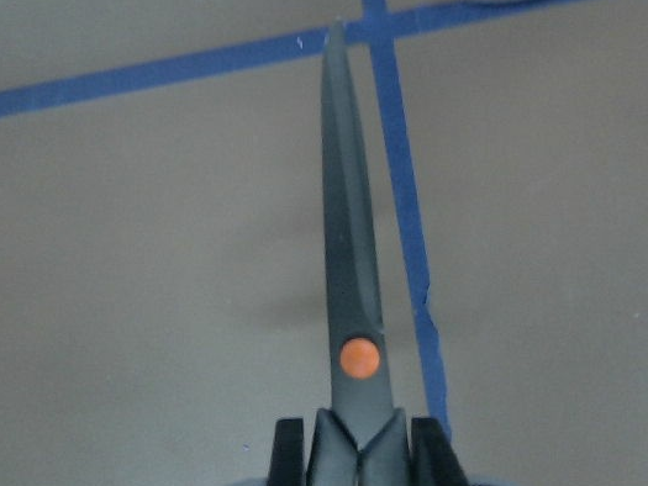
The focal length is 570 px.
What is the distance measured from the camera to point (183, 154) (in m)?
0.232

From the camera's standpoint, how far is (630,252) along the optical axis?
9.72 inches

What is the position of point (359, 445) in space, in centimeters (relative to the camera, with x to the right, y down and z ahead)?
(0.9, 5.4, 15.2)

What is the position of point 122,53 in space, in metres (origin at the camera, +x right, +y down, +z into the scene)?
(-0.079, -0.074, 0.224)

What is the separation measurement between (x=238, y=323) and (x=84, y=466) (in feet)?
0.322

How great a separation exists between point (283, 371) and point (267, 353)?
0.011 metres

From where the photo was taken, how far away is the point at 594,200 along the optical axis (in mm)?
242

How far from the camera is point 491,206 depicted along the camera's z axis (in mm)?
241

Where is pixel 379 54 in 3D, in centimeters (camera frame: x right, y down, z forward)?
(2.2, -7.4, 22.7)

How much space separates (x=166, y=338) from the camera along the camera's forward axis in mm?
246

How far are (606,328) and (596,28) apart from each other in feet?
0.413

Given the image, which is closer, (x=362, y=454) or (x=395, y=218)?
(x=362, y=454)

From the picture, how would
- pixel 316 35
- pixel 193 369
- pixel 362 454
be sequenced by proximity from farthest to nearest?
pixel 193 369 → pixel 316 35 → pixel 362 454

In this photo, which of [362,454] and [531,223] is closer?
[362,454]

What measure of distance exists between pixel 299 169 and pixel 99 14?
0.320 feet

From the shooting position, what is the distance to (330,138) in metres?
0.159

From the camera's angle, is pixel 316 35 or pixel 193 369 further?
pixel 193 369

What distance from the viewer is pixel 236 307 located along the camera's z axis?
0.244m

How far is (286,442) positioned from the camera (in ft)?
0.470

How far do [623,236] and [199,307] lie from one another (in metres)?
0.183

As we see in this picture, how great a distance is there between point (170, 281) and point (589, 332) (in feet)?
0.600

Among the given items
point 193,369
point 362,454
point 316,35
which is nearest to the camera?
point 362,454

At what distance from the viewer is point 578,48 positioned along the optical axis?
9.05 inches
